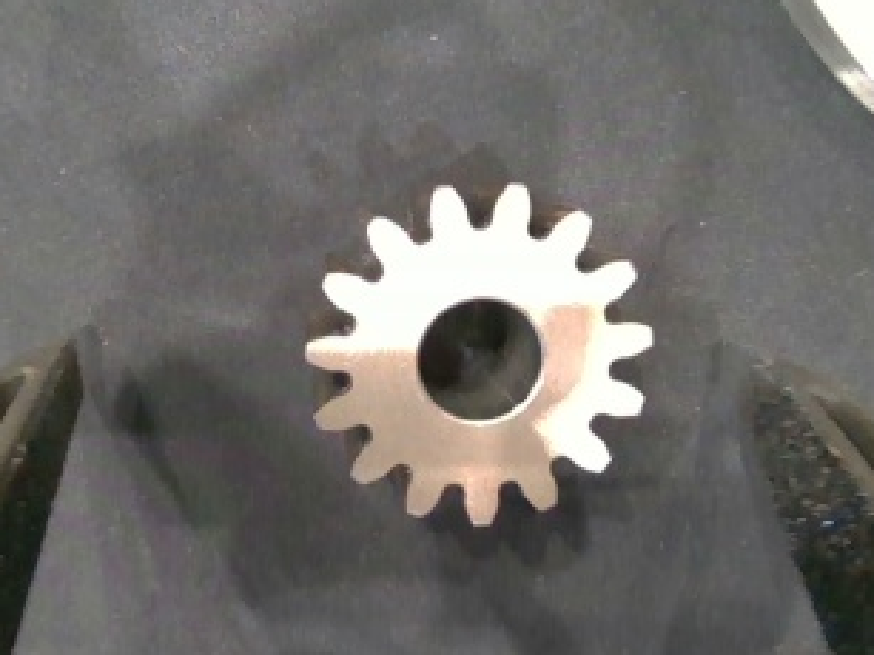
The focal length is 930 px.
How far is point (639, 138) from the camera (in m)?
0.130
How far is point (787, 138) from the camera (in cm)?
13.1
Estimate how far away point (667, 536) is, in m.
0.145
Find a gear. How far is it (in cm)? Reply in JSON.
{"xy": [479, 348], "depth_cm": 12.5}
